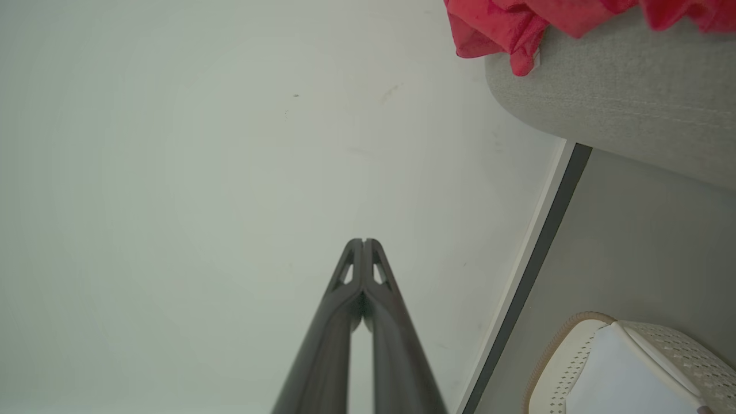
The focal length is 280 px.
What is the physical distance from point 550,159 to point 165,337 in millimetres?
1023

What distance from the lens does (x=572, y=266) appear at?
1.925 feet

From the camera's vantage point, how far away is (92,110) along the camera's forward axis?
481 mm

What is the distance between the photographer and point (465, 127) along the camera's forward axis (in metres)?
0.528

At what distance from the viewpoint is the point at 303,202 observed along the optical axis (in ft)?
1.908

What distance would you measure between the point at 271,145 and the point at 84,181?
38.2 centimetres

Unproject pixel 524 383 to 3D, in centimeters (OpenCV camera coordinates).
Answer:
(41.6, 40.0, 69.9)

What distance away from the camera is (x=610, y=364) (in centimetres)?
40.1

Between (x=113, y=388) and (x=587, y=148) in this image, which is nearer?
(x=587, y=148)

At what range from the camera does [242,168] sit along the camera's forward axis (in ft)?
1.789

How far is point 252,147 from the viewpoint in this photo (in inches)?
20.81

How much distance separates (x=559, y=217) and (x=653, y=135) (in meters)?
0.503

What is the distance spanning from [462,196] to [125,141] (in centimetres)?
66.6

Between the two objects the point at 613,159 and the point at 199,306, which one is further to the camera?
the point at 199,306

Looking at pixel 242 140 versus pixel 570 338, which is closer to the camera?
pixel 570 338

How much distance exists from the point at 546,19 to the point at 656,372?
0.443m

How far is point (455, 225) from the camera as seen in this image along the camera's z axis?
618 millimetres

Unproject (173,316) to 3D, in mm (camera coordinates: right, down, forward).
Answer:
(-482, 222, 700)

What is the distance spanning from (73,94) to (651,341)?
0.961 metres

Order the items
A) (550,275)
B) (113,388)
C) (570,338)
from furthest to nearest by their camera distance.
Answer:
(113,388) → (550,275) → (570,338)

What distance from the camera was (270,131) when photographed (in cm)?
51.8

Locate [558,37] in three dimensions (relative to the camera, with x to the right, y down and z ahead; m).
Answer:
(0.156, -0.154, 0.213)

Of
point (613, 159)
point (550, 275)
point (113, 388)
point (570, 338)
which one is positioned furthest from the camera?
point (113, 388)
